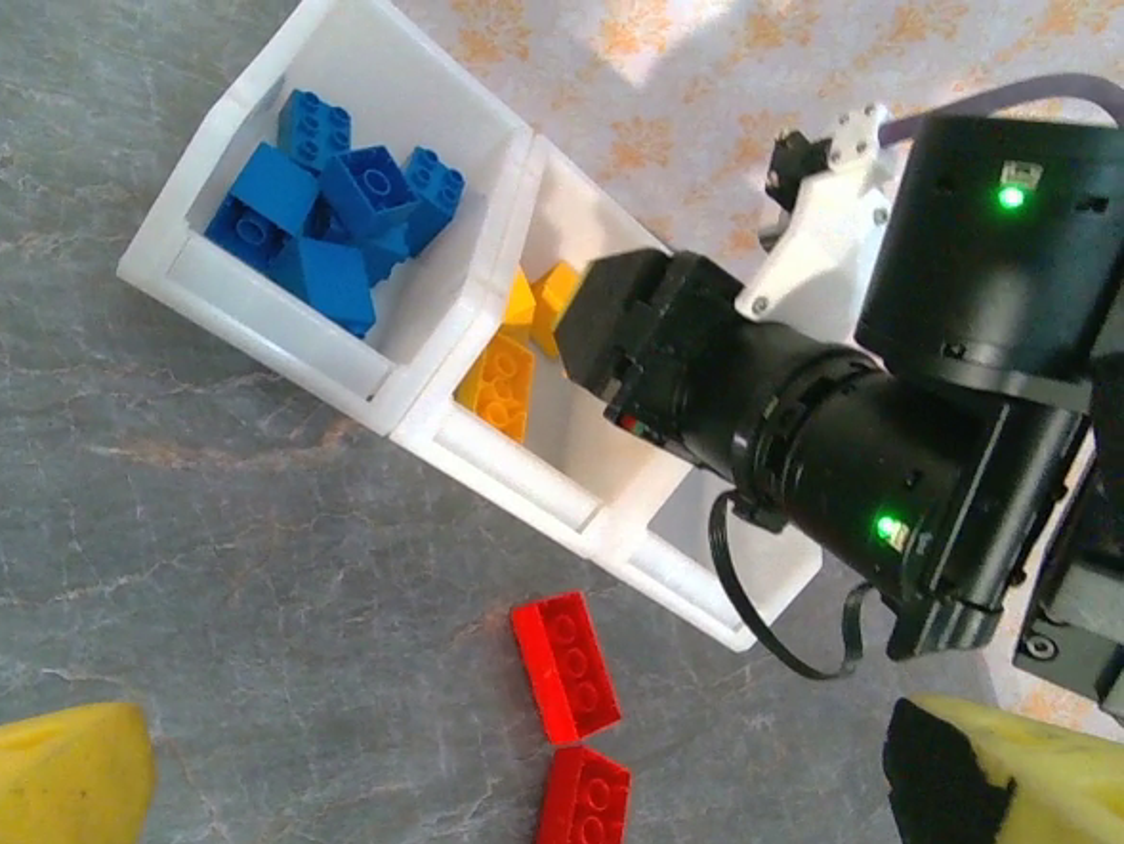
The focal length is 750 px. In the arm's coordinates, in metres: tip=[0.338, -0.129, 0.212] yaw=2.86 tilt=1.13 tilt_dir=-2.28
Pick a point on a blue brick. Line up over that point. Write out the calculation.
Blue brick: at (367, 191)
Spot straight below the gripper: (93, 823)
Offset right in the picture ≈ 0.035 m
Offset up in the picture ≈ 0.249 m
Picture right, in the arm's axes = (cos(yaw), sin(yaw)) = (cos(2.86), sin(2.86)) = (-0.961, 0.278)
Picture up, in the arm's axes = (-sin(yaw), cos(yaw)) = (-0.278, -0.961)
Move = offset right · picture right + offset up · picture up = 0.035 · (-0.961, 0.278) + 0.249 · (-0.278, -0.961) = (-0.103, -0.230) m
Target = tip + move = (0.338, -0.129) + (-0.103, -0.230) = (0.235, -0.359) m
Length of the move = √((-0.103)² + (-0.230)²) = 0.252 m
Lined up before moving (within 0.02 m)? 0.252 ≥ 0.02, so no
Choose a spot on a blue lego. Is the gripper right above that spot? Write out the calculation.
Blue lego: at (434, 182)
Spot straight below the gripper: (93, 823)
Offset right in the picture ≈ 0.077 m
Offset up in the picture ≈ 0.296 m
Picture right, in the arm's axes = (cos(yaw), sin(yaw)) = (cos(2.86), sin(2.86)) = (-0.961, 0.278)
Picture up, in the arm's axes = (-sin(yaw), cos(yaw)) = (-0.278, -0.961)
Move = offset right · picture right + offset up · picture up = 0.077 · (-0.961, 0.278) + 0.296 · (-0.278, -0.961) = (-0.156, -0.263) m
Target = tip + move = (0.338, -0.129) + (-0.156, -0.263) = (0.182, -0.392) m
Length of the move = √((-0.156)² + (-0.263)²) = 0.306 m
Lined up (within 0.02 m)? 0.306 ≥ 0.02, so no
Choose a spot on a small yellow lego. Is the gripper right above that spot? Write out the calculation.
Small yellow lego: at (554, 281)
Spot straight below the gripper: (93, 823)
Offset right in the picture ≈ 0.164 m
Offset up in the picture ≈ 0.283 m
Picture right, in the arm's axes = (cos(yaw), sin(yaw)) = (cos(2.86), sin(2.86)) = (-0.961, 0.278)
Picture up, in the arm's axes = (-sin(yaw), cos(yaw)) = (-0.278, -0.961)
Move = offset right · picture right + offset up · picture up = 0.164 · (-0.961, 0.278) + 0.283 · (-0.278, -0.961) = (-0.236, -0.226) m
Target = tip + move = (0.338, -0.129) + (-0.236, -0.226) = (0.102, -0.355) m
Length of the move = √((-0.236)² + (-0.226)²) = 0.327 m
Lined up (within 0.02 m)? 0.327 ≥ 0.02, so no
